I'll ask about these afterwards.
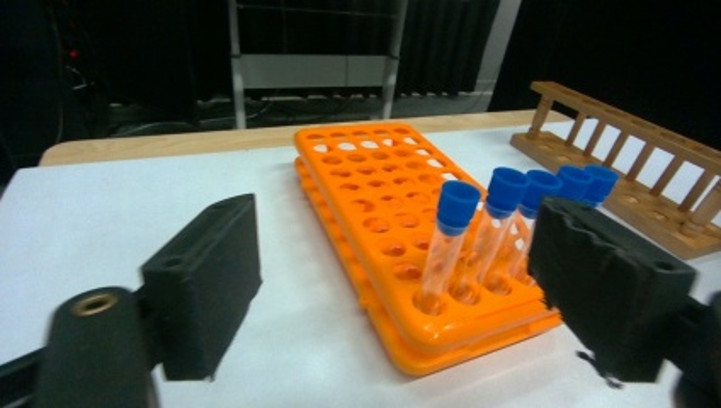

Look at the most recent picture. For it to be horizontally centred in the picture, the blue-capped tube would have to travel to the left.
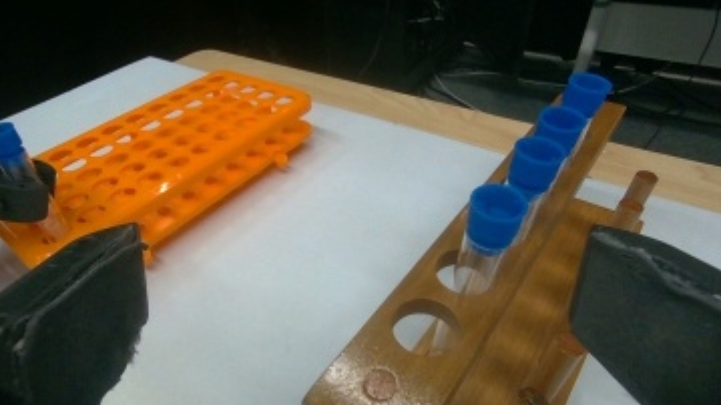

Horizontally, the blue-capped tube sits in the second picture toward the left.
